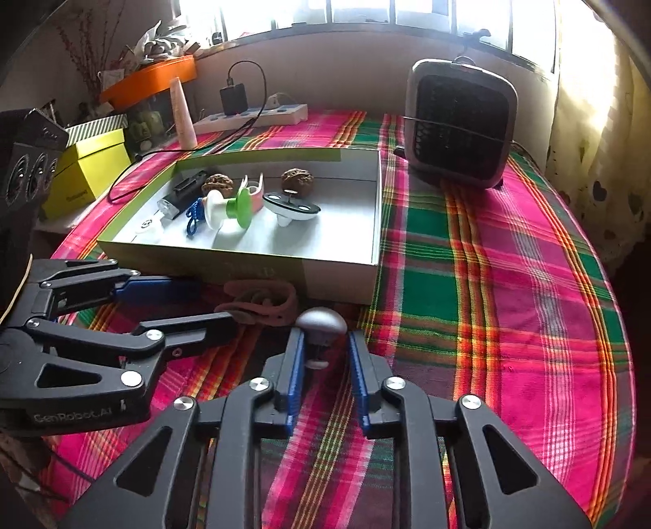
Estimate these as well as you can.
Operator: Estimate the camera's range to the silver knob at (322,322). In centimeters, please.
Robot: 11.4 centimeters from the camera.
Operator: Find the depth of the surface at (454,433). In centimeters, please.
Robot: Close to 6.0 centimeters.
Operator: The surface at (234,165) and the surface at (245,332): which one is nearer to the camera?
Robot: Looks like the surface at (245,332).
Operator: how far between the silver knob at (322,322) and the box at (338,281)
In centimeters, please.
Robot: Roughly 2.7 centimeters.
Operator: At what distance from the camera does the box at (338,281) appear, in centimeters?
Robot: Estimated at 13.2 centimeters.
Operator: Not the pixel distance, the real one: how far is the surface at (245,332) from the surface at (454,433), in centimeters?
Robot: I get 11.9 centimeters.
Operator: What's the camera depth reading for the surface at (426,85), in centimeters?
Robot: Its depth is about 17.3 centimeters.
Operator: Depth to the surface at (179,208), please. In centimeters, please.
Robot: Close to 21.8 centimeters.
